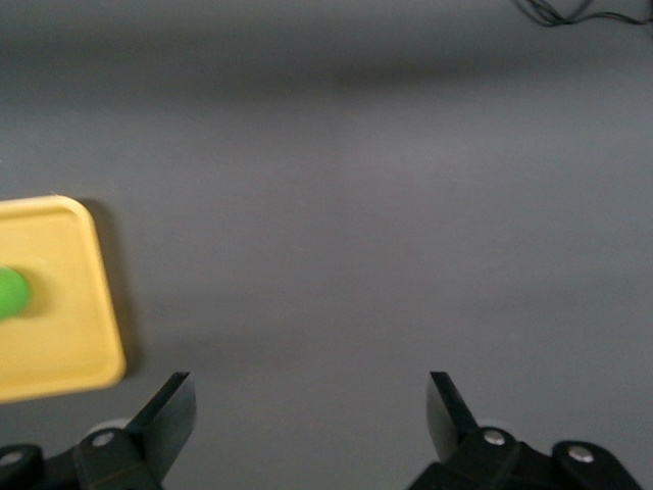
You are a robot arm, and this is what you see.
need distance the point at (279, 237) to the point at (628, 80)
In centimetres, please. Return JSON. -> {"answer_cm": 55.7}
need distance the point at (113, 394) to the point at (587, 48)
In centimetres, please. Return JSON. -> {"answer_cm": 85.0}
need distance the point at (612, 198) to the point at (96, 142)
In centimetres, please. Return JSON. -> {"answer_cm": 75.0}
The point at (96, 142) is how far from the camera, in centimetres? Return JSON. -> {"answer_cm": 52.1}
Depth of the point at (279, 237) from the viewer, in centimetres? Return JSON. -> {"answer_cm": 56.2}
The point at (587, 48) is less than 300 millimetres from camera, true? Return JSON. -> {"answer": false}
